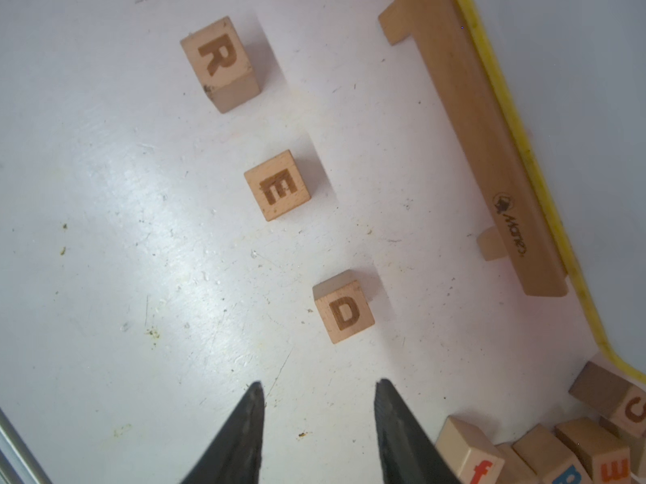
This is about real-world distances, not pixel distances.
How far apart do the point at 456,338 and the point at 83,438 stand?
281mm

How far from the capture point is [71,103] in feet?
0.569

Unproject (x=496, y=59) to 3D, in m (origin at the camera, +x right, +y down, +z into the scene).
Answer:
(0.091, -0.089, 0.141)

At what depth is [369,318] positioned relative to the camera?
0.169 metres

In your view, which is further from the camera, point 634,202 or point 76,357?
point 76,357

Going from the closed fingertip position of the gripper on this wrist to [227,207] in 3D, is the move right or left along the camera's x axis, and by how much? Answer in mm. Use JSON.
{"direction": "left", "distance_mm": 67}

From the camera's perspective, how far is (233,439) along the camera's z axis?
0.068 m

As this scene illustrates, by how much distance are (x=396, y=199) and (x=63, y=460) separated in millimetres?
294

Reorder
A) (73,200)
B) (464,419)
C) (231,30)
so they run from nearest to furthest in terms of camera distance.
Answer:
(231,30) → (73,200) → (464,419)

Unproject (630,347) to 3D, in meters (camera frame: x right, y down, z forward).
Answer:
(0.177, 0.057, 0.154)

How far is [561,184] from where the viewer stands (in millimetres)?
144

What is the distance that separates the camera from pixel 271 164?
0.159 metres

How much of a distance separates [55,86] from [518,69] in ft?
0.886

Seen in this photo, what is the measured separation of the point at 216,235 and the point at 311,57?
129 mm

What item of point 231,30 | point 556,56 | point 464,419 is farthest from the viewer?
point 464,419

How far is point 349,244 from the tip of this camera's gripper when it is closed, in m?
0.112

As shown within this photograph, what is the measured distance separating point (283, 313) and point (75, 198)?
15.4 cm

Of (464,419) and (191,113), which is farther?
(464,419)

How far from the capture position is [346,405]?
0.207 metres

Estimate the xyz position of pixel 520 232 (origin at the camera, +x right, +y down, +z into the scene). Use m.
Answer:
(0.111, -0.005, 0.152)

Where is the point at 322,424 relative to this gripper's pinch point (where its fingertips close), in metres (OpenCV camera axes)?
(-0.002, 0.080, 0.112)

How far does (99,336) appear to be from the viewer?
7.42 inches

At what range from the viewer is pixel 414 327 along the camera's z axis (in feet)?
0.672

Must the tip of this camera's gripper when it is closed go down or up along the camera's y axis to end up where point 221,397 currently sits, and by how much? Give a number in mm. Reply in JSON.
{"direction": "down", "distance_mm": 56}

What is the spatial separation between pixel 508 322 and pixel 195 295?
0.771 ft

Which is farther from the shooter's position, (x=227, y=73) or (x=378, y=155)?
(x=378, y=155)

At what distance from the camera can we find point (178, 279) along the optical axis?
7.43 inches
